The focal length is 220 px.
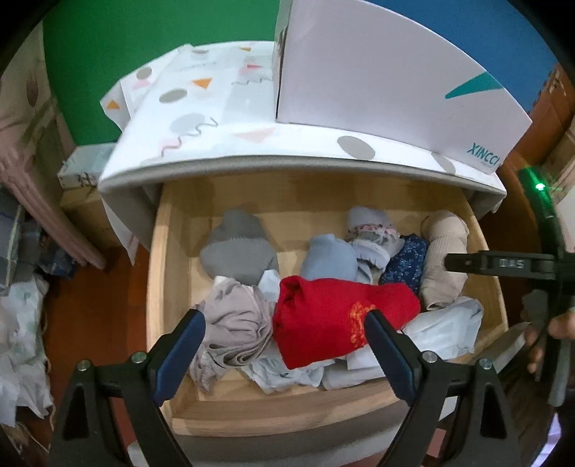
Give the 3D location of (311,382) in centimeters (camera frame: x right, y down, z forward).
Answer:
(2.7, 13.1, 18.4)

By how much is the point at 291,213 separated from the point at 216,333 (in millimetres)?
189

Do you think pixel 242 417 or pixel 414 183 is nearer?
pixel 242 417

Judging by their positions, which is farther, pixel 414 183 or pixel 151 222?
pixel 414 183

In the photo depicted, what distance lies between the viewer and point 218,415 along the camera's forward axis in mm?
133

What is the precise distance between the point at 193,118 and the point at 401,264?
0.878ft

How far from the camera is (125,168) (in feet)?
0.412

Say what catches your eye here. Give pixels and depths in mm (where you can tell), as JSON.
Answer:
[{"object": "pale blue roll", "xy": [329, 259], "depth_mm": 218}, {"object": "crumpled mauve-grey garment", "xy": [237, 323], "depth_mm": 159}, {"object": "patterned cloth", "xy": [201, 97], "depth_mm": 173}, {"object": "beige bra", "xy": [442, 266]}, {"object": "open wooden drawer", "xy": [162, 287], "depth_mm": 160}, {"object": "white XINCCI box", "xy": [388, 72], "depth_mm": 107}]

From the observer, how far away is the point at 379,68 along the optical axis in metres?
0.107

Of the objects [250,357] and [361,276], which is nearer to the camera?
[250,357]

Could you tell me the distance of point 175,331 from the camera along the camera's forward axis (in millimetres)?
82

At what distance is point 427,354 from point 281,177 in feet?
0.960

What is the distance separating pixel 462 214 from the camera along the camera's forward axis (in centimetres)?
26.2

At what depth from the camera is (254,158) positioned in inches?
5.46

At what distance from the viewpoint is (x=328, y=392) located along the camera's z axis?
0.590ft

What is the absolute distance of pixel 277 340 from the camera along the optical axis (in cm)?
15.4

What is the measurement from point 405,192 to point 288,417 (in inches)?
14.62

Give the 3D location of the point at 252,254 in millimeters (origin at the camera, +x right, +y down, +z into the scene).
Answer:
(-30, 8, 215)
